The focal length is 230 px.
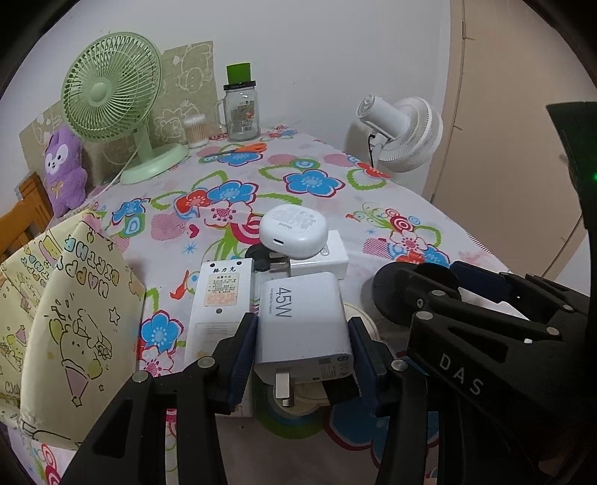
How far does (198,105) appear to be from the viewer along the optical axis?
448mm

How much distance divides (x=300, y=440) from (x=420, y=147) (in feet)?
2.307

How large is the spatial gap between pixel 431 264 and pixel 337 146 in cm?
73.7

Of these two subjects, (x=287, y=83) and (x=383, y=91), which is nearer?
(x=287, y=83)

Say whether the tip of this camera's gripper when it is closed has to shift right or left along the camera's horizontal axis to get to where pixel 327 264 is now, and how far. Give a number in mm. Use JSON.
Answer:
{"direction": "right", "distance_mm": 21}

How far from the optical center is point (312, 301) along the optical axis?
0.117 meters

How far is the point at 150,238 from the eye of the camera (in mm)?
230

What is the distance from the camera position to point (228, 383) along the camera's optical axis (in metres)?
0.069

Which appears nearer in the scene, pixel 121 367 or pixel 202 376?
pixel 202 376

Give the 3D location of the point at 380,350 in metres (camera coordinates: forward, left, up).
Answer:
(0.084, -0.033, -0.036)

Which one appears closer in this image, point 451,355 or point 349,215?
point 451,355

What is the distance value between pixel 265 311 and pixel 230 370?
0.150ft

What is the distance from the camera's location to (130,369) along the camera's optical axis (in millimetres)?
116

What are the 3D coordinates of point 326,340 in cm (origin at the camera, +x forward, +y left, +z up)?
(9.8, -1.1, -3.6)

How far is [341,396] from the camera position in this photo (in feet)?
0.352

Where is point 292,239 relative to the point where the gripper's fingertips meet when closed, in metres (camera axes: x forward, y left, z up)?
(0.029, 0.005, 0.049)

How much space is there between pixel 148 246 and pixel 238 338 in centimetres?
20.1

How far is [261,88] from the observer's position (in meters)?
0.495

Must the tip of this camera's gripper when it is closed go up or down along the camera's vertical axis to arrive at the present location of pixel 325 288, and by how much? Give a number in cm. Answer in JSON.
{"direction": "up", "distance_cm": 2.0}

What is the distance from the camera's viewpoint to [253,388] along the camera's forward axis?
12.8 cm

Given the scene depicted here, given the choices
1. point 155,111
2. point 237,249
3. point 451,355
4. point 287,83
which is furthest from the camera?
point 287,83

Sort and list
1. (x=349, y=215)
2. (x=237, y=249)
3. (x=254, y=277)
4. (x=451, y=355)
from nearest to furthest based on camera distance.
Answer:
(x=451, y=355) < (x=254, y=277) < (x=237, y=249) < (x=349, y=215)

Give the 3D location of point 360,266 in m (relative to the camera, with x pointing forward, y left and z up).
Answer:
(0.197, -0.053, -0.005)

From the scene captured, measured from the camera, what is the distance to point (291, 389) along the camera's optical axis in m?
0.092

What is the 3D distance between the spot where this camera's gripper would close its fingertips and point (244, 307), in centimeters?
4.2

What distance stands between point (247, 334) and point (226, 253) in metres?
0.128

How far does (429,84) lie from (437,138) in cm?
52.3
